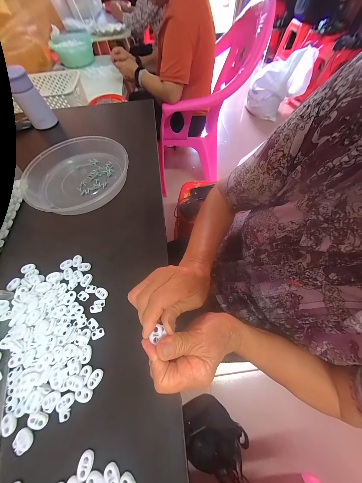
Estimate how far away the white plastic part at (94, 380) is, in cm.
22.1
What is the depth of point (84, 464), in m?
0.18
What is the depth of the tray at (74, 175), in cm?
39.2
